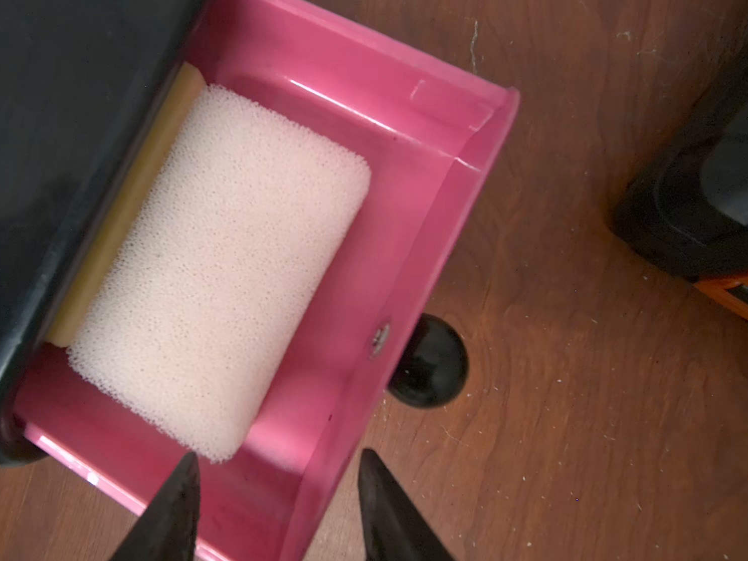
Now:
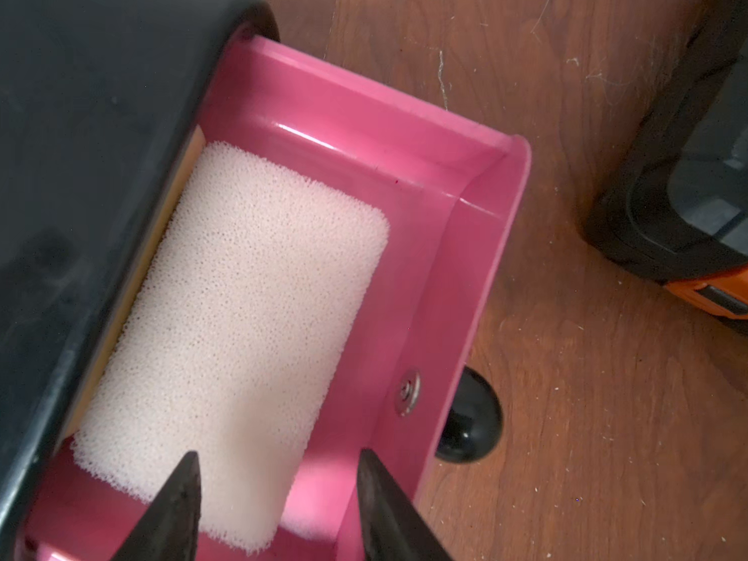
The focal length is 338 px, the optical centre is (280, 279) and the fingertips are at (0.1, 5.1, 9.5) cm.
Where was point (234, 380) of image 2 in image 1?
[212, 308]
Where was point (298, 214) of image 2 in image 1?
[284, 158]
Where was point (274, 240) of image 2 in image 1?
[259, 181]
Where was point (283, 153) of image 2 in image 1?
[280, 102]
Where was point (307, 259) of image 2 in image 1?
[288, 201]
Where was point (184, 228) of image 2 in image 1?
[177, 165]
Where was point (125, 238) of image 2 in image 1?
[108, 159]
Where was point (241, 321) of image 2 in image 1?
[222, 254]
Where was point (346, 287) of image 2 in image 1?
[323, 229]
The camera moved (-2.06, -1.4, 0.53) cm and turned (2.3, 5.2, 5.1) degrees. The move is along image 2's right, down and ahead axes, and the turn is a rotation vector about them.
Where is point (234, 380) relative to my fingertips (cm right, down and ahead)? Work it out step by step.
Match in image 1: (212, 308)
Lens distortion: small
Corrected for the turn = (212, 308) rotated by (-2.3, -5.2, -5.1) degrees = (183, 330)
Disparity in x = 183 − 234 = -51 px
Pixels from centre = 183 − 280 = -97 px
Depth = (focal length × move right − pixels from centre × move ahead) / disparity = (338 × (-2.06) − (-97) × 0.53) / (-51) = (-696.28 − (-51.41)) / (-51) = -644.87 / (-51) = 12.6 cm
Right of the camera ≈ -1.7 cm
Down from the camera ≈ 3.5 cm
From the fingertips = (right, down, depth) − fingertips = (-1.7, 3.5, 12.6) − (0.1, 5.1, 9.5) = (-1.8, -1.6, 3.1) cm
Would closing now pinch that exact spot? no
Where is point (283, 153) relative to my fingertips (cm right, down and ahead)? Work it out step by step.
Match in image 1: (280, 102)
Lens distortion: small
Corrected for the turn = (280, 102) rotated by (-2.3, -5.2, -5.1) degrees = (235, 120)
Disparity in x = 235 − 283 = -48 px
Pixels from centre = 235 − 280 = -45 px
Depth = (focal length × move right − pixels from centre × move ahead) / disparity = (338 × (-2.06) − (-45) × 0.53) / (-48) = (-696.28 − (-23.85)) / (-48) = -672.43 / (-48) = 14.0 cm
Right of the camera ≈ 0.1 cm
Down from the camera ≈ -4.9 cm
From the fingertips = (right, down, depth) − fingertips = (0.1, -4.9, 14.0) − (0.1, 5.1, 9.5) = (0.0, -10.0, 4.5) cm
Would closing now pinch that exact spot? no
